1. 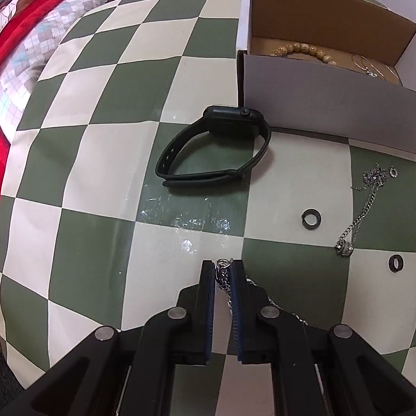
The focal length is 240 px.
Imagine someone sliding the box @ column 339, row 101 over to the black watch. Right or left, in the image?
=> left
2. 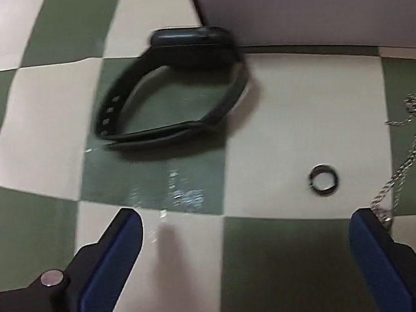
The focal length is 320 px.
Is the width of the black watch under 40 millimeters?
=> nope
